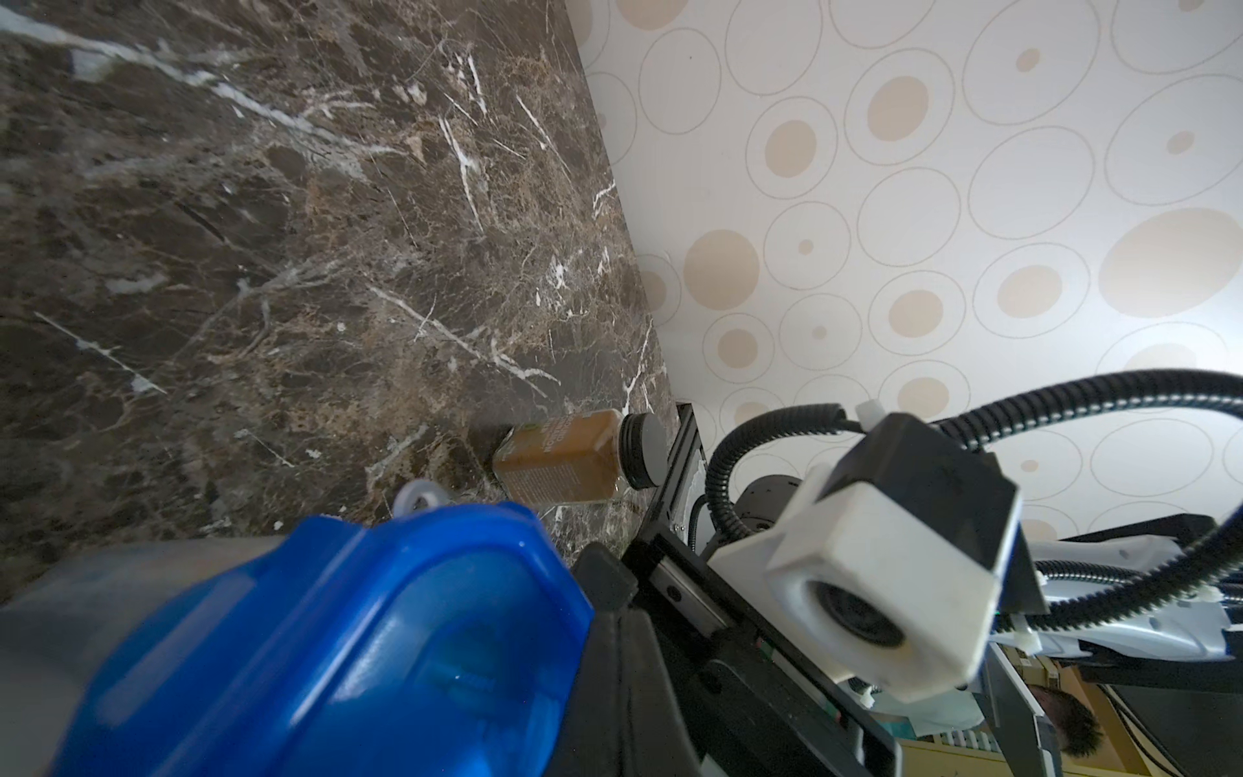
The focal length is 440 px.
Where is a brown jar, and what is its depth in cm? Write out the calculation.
Location: (567, 460)
Edges: (496, 475), (666, 443)
Apparent span = √((666 − 496)² + (475 − 443)²) = 173 px
True span ≈ 11.0 cm
Distance = focal length × true span / apparent span = 440 × 11.0 / 173 = 28.0 cm
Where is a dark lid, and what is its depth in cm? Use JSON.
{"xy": [641, 438], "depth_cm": 24.6}
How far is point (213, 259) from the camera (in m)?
0.17
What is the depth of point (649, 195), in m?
0.60
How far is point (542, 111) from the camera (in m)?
0.41
